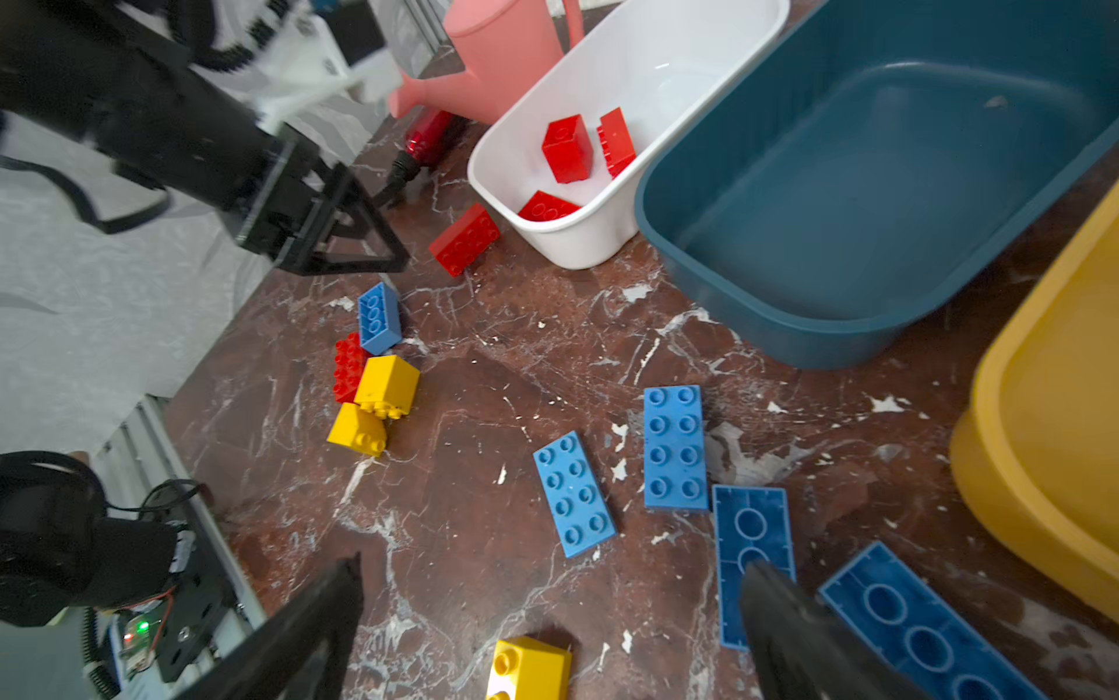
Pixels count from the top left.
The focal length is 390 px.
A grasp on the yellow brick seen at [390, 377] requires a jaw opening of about 4.4 cm.
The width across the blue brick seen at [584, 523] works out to 3.3 cm.
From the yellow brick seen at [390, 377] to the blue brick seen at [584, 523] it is 19.0 cm.
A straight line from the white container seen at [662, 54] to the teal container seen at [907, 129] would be 21.7 cm long.
